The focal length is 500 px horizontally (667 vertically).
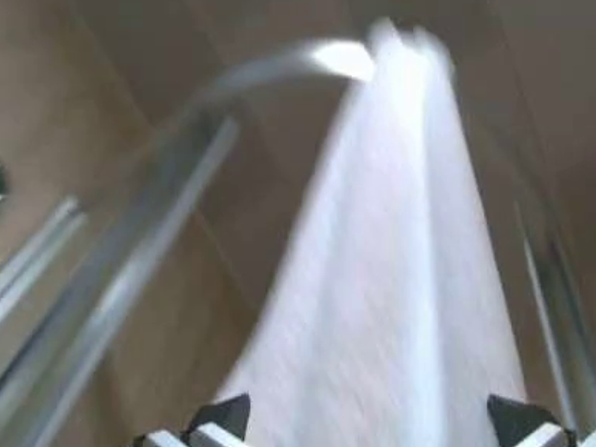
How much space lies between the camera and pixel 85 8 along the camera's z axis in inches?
47.37

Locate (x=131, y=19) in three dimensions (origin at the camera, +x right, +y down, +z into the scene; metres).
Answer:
(-0.374, -0.350, 1.189)

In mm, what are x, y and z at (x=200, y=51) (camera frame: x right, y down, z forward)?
(-217, -296, 1176)

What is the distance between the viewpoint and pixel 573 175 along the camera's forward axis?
3.615ft

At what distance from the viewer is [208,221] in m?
1.390

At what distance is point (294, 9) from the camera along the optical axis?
108.8cm

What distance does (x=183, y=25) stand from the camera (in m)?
1.159

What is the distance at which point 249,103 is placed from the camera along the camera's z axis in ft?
3.955

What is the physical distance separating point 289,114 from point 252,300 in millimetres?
456

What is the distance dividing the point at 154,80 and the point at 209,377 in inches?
22.00

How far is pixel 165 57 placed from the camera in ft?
3.970

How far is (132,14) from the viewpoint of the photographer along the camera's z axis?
118.2cm

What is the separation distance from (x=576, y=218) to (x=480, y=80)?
0.369 m

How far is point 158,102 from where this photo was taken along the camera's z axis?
126.7cm

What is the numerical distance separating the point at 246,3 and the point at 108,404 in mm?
682

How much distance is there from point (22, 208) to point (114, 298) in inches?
18.81

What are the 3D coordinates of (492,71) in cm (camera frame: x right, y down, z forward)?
(42.2, -24.7, 104.4)
